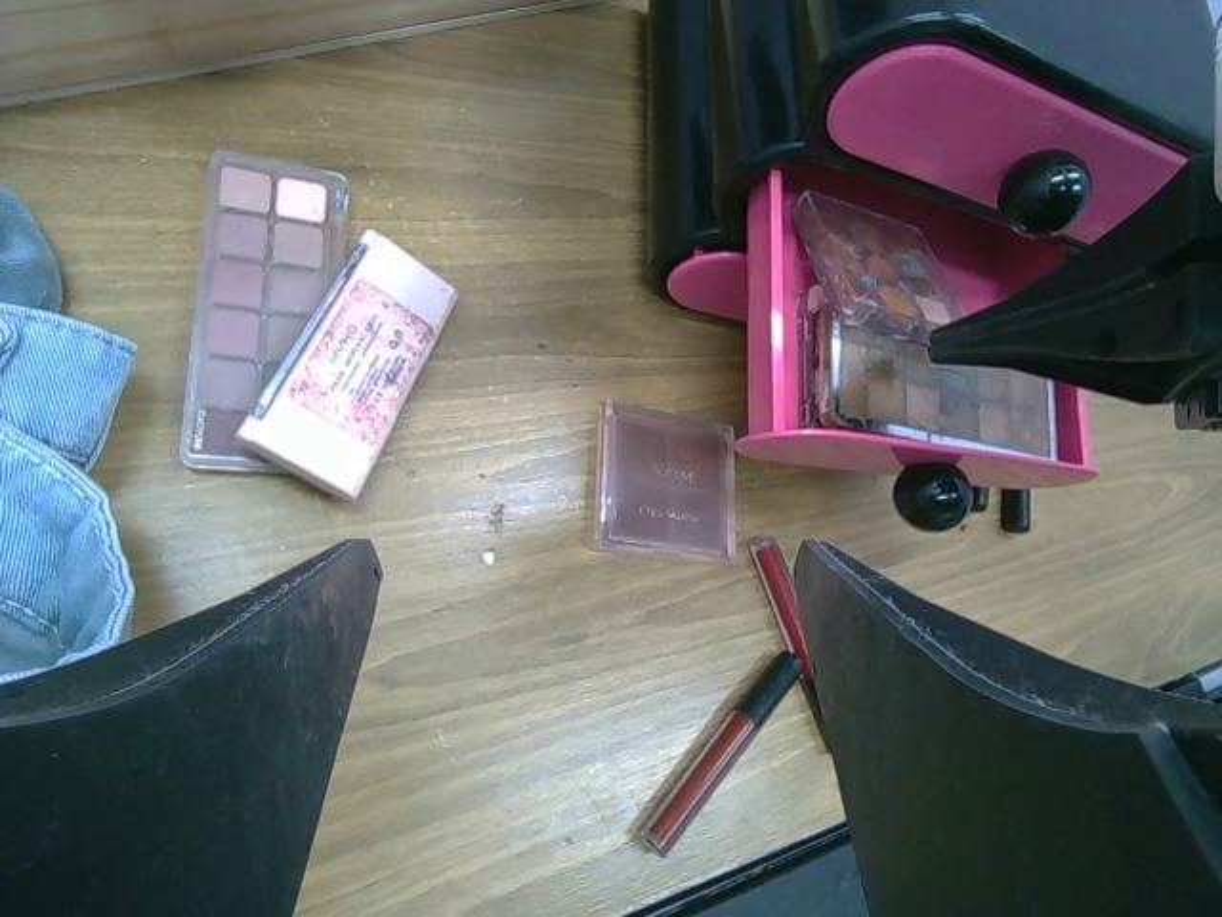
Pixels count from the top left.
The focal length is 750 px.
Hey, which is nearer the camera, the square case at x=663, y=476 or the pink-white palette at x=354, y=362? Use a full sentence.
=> When the square case at x=663, y=476 and the pink-white palette at x=354, y=362 are compared by distance to the camera, the closer is the pink-white palette.
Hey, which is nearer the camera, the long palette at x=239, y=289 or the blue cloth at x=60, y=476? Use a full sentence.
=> When the long palette at x=239, y=289 and the blue cloth at x=60, y=476 are compared by distance to the camera, the closer is the blue cloth.
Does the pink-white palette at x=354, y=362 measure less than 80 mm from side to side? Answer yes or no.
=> yes
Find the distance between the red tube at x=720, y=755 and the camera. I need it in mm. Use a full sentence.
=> The distance from the camera to the red tube at x=720, y=755 is 312 mm.
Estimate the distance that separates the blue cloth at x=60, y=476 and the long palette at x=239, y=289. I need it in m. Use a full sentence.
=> The Euclidean distance from the blue cloth at x=60, y=476 to the long palette at x=239, y=289 measures 0.111 m.
